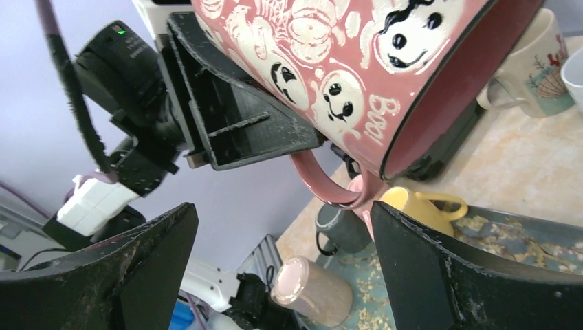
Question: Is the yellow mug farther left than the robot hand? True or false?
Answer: False.

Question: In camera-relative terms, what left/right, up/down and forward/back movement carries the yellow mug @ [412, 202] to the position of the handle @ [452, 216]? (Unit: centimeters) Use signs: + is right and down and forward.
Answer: (7.7, 2.5, 3.3)

